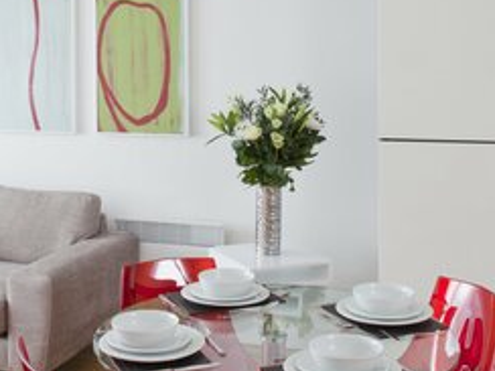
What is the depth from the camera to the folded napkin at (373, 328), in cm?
246.5
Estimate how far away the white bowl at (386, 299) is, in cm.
254.9
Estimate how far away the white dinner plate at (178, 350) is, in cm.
223.0
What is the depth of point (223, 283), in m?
2.727
